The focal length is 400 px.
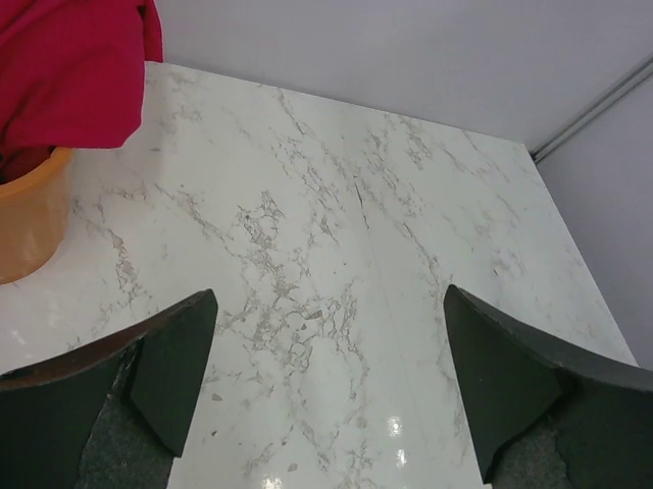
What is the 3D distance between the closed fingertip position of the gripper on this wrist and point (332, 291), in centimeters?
37.4

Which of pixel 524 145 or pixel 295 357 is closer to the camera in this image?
pixel 295 357

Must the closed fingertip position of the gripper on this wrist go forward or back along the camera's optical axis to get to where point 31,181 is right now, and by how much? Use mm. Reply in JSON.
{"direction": "forward", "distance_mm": 107}

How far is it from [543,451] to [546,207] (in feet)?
2.924

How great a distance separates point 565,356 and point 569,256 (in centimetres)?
84.0

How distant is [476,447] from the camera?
11.6 centimetres

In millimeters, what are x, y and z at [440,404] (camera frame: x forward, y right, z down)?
(508, 138, 203)

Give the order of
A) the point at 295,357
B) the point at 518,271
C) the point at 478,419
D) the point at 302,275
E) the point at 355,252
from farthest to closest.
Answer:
the point at 518,271 > the point at 355,252 > the point at 302,275 > the point at 295,357 > the point at 478,419

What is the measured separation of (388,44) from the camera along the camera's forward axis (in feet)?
2.111

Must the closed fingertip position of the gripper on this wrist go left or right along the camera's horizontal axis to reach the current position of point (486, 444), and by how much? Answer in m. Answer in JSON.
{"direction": "right", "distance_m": 0.044}

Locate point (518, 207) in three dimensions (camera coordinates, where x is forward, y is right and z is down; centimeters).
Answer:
(80.7, 37.9, -7.9)

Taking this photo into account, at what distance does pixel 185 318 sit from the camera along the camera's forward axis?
118mm

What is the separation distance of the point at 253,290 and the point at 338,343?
122mm

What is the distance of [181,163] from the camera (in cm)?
51.7

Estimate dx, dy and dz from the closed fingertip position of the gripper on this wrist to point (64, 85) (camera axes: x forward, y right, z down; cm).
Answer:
(13.0, -18.8, -13.3)

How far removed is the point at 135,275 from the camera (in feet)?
1.395

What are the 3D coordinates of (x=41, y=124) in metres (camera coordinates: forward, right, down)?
(0.268, -0.197, -0.082)

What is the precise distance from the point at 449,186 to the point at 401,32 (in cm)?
27.7

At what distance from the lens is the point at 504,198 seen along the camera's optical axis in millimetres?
802

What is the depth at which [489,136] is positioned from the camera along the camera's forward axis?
89.7 centimetres

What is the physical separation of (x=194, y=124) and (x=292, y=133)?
0.490 ft

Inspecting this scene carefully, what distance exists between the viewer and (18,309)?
366 millimetres

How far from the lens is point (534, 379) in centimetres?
8.2

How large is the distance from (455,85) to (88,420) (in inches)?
31.62

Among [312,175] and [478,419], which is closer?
[478,419]

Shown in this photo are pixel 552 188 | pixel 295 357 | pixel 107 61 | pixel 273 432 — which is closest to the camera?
pixel 107 61
